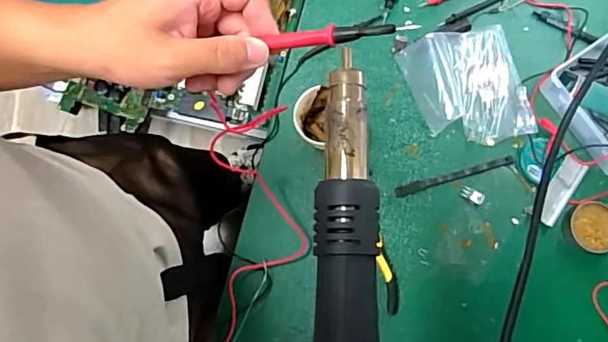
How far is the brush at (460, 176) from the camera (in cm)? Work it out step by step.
Opposite edges: (394, 194), (514, 158)
Actual size across the line of sight ≈ 16.9 cm
Apparent size = √((514 − 394)² + (194 − 158)²) = 125 px
Focal length ≈ 510 px
Distance from the camera = focal length × actual size / apparent size = 510 × 16.9 / 125 = 69.0 cm
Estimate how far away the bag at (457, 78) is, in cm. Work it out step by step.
Opposite edges: (444, 31), (487, 145)
Actual size across the line of sight ≈ 17.0 cm
Apparent size = √((487 − 444)² + (145 − 31)²) = 122 px
Distance from the camera = focal length × actual size / apparent size = 510 × 17.0 / 122 = 71.1 cm
